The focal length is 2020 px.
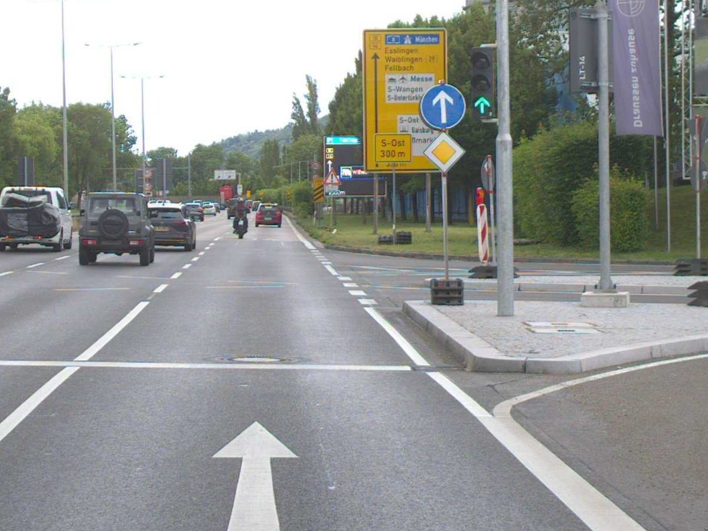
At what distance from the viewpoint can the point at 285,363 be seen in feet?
64.1

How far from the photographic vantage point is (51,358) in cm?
1955

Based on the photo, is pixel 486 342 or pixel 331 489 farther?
pixel 486 342

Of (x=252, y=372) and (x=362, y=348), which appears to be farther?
(x=362, y=348)

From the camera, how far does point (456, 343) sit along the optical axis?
72.7 ft

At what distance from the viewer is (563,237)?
59014 mm

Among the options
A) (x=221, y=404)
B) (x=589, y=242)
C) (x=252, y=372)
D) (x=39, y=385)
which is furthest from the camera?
(x=589, y=242)

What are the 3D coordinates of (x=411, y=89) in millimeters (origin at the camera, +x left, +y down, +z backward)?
(-2244, -6755, -78221)

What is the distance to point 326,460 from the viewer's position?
40.0ft

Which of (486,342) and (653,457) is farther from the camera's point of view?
(486,342)

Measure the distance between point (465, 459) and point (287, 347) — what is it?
934 cm

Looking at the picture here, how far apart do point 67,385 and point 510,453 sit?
5.27 metres

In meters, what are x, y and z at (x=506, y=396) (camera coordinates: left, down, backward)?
(-1.22, 1.04, -16.25)

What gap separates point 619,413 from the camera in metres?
15.2

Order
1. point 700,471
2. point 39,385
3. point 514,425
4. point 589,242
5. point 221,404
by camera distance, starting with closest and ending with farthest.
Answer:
point 700,471, point 514,425, point 221,404, point 39,385, point 589,242

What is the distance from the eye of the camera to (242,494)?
35.8 feet

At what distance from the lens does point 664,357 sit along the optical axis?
19.9 m

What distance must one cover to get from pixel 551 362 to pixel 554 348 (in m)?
1.43

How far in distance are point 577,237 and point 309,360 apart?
1473 inches

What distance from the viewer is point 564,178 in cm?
5664

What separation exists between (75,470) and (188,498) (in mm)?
1415

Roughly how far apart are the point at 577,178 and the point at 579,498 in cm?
4537

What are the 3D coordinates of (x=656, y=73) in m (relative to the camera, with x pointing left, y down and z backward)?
(-7.73, -4.88, -52.06)
